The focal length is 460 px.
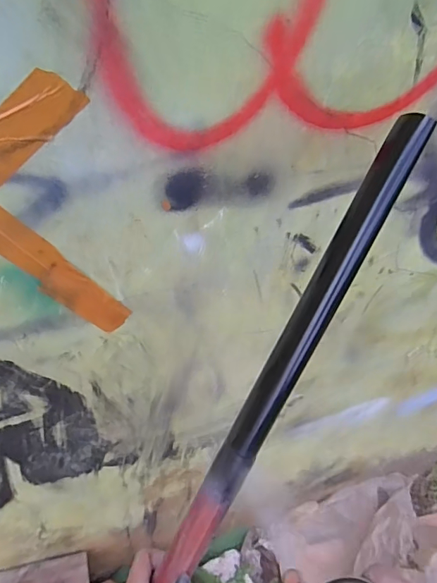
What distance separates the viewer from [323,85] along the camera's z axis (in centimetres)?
43.4

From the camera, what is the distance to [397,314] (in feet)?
2.48

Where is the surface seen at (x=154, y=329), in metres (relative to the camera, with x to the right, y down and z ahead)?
(-0.083, 0.049, 0.587)

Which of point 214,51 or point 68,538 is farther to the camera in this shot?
point 68,538

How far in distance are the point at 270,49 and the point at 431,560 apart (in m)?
1.28

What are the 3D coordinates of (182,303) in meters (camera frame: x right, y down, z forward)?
(-0.045, 0.015, 0.567)

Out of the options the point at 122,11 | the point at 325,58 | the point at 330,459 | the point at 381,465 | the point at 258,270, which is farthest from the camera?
the point at 381,465

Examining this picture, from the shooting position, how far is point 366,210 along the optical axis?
348mm

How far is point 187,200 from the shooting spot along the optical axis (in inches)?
18.54

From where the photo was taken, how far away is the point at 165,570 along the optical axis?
1.281 feet

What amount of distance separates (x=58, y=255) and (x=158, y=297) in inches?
5.21

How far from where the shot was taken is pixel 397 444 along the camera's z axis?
3.965ft

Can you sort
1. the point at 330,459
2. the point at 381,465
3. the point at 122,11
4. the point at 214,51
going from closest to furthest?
the point at 122,11, the point at 214,51, the point at 330,459, the point at 381,465

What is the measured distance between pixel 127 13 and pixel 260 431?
0.34 metres

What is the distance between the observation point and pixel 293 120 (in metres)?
0.45

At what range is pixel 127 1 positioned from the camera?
0.34 meters

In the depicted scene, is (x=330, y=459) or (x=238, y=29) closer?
(x=238, y=29)

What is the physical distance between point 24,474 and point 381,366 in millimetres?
656

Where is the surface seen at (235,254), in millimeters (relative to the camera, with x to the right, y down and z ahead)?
(20, -44, 543)

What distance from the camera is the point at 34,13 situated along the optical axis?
32.4cm

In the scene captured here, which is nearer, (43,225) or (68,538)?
(43,225)

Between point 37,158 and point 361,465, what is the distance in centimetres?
116.1

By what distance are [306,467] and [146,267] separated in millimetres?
831
